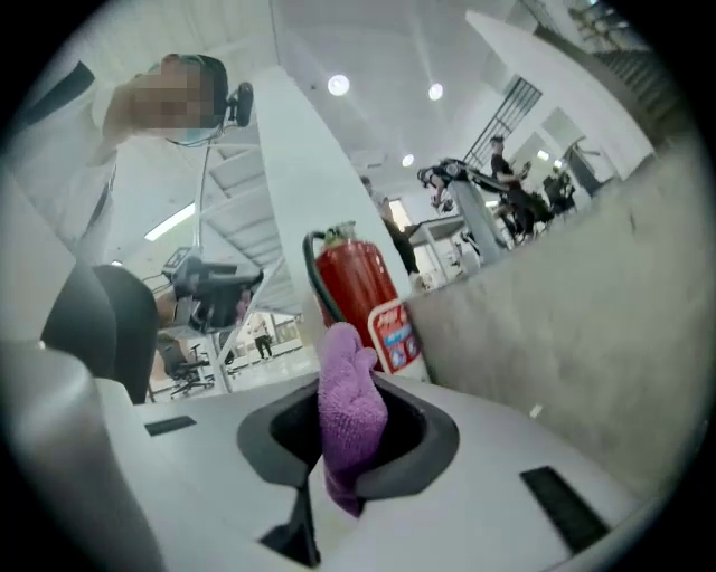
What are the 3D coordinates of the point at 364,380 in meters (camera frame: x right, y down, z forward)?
(0.005, 0.052, 0.084)

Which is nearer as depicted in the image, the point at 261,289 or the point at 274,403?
the point at 274,403

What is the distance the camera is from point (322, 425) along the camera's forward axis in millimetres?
67

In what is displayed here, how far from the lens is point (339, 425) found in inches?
2.50

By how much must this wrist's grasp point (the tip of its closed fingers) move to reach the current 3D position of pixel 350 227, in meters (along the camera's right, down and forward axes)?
(0.000, -0.154, 0.178)

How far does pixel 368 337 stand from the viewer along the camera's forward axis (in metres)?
0.200

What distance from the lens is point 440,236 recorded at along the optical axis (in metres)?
2.339

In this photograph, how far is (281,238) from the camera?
1.201ft

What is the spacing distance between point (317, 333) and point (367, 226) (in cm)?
26.8

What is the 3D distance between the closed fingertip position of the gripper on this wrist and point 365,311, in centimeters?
10.3

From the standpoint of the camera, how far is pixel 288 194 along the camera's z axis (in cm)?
39.3

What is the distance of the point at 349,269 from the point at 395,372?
14.3 cm

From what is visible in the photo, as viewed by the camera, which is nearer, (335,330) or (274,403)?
(274,403)

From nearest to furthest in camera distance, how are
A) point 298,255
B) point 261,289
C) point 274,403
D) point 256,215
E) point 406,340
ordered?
point 274,403 < point 406,340 < point 298,255 < point 261,289 < point 256,215

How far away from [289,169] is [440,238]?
102.84 inches

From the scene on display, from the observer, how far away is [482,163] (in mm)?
3892

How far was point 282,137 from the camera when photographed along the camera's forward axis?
0.450 m

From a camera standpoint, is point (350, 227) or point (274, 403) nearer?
point (274, 403)

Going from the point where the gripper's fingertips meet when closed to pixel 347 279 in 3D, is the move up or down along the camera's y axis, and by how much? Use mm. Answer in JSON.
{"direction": "up", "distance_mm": 60}

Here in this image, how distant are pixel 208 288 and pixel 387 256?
0.351m

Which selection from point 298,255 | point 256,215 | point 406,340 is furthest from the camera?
point 256,215

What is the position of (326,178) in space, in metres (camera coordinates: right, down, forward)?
(-0.079, -0.295, 0.416)

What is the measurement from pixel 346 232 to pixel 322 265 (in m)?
0.079

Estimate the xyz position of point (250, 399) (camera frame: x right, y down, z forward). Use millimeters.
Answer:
(-49, 54, 62)

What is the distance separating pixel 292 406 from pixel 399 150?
7185 mm

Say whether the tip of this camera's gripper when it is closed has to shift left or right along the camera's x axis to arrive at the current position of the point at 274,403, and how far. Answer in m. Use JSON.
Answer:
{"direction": "left", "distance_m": 0.029}

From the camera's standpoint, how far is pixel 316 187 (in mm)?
406
